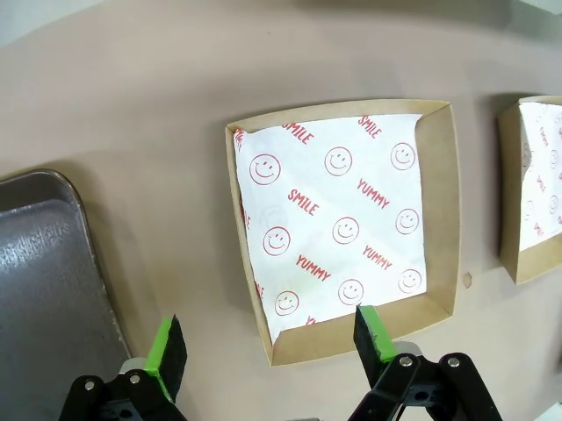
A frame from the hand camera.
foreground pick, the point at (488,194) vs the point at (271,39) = The point at (271,39).
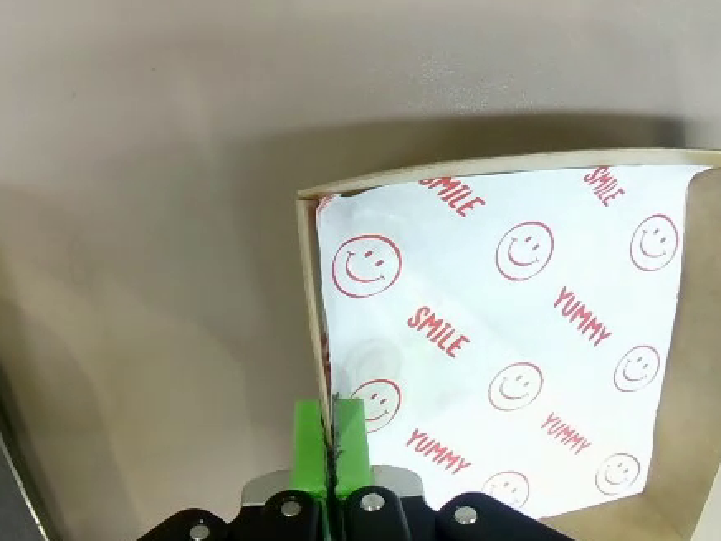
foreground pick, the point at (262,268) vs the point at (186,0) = The point at (186,0).
